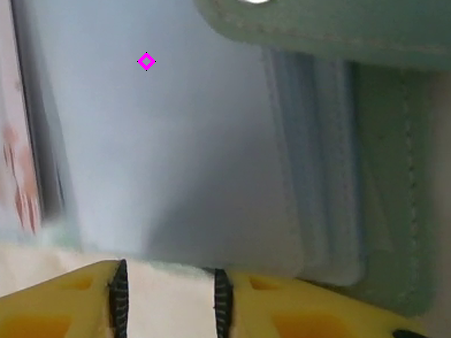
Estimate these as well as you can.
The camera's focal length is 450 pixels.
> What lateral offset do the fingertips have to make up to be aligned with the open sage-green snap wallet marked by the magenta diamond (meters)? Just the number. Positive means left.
+0.005
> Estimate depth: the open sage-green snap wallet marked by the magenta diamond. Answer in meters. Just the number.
0.088
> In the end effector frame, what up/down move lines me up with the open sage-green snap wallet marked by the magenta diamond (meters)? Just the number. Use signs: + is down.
-0.043
